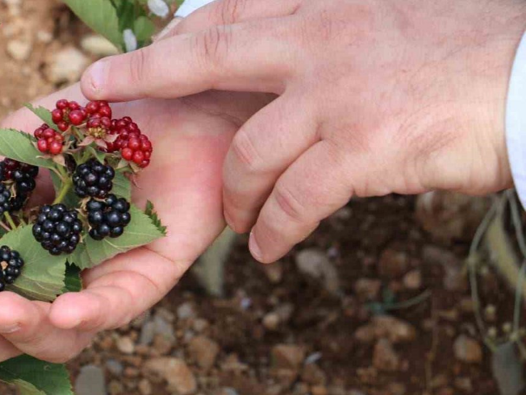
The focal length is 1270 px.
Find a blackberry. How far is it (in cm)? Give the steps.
Position in the image: (58, 229)
Opposite edges: (47, 205), (67, 253)
Apparent span = √((67 − 47)² + (253 − 205)²) = 52 px
True span ≈ 2.2 cm
Depth = focal length × true span ÷ apparent span = 1270 × 2.2 ÷ 52 = 53.7 cm
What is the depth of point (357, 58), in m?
0.580
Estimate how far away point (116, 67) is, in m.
0.600
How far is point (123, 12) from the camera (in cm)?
63.9
